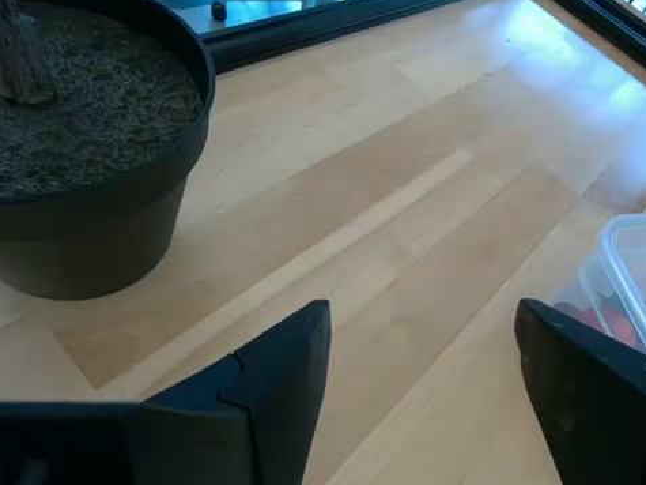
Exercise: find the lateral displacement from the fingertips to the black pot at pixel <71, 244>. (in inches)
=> Left: 4.5 inches
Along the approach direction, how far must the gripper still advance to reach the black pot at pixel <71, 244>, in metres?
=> 0.046 metres
